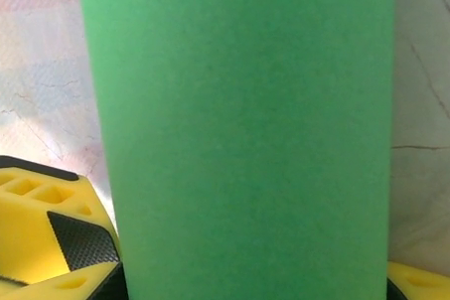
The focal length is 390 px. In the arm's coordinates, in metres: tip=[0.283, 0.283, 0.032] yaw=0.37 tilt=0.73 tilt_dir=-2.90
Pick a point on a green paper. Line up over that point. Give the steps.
Green paper: pixel (239, 11)
Going straight down, the gripper lands at: (244, 281)
Offset right in the picture ≈ 0.013 m
Offset up in the picture ≈ 0.063 m
Picture right, in the arm's axes = (cos(yaw), sin(yaw)) = (cos(0.37), sin(0.37)) = (0.932, 0.362)
Picture up, in the arm's axes = (-sin(yaw), cos(yaw)) = (-0.362, 0.932)
Move = offset right × picture right + offset up × picture up = 0.013 × (0.932, 0.362) + 0.063 × (-0.362, 0.932) = (-0.011, 0.063) m
Target = tip + move = (0.283, 0.283) + (-0.011, 0.063) = (0.272, 0.346) m
Length of the move = √((-0.011)² + 0.063²) = 0.064 m
Lined up already (within 0.02 m)? 0.064 ≥ 0.02, so no
